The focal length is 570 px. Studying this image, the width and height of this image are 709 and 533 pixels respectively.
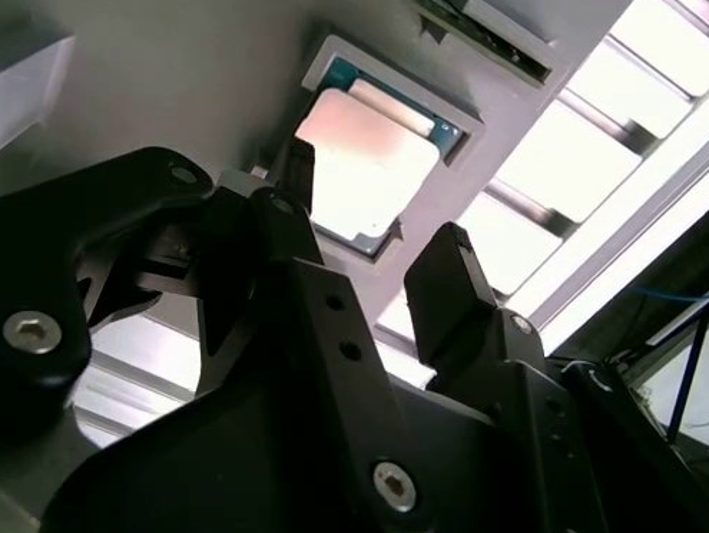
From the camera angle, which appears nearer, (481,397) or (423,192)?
(481,397)

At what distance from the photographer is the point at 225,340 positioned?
108 mm

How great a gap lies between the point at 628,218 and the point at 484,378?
141 millimetres

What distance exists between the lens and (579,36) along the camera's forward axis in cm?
17.4

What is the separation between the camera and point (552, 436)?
0.088 m

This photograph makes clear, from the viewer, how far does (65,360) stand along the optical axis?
6.5cm

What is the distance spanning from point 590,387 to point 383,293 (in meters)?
0.120

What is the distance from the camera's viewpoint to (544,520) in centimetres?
7.2

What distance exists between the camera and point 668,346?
121.3 cm

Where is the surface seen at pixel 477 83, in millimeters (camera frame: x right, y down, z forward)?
(39, -58, 181)

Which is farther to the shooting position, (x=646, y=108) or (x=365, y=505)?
(x=646, y=108)

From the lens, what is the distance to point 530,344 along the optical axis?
12.3 cm

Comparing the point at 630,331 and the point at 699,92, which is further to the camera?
the point at 630,331

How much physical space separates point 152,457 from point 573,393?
3.24 inches

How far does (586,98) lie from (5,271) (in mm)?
183

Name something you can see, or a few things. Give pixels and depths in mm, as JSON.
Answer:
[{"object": "cpu", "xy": [364, 171], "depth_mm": 180}]

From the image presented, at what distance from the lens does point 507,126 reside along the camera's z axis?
190 mm

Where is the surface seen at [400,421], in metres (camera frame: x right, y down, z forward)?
(0.006, 0.020, 0.076)
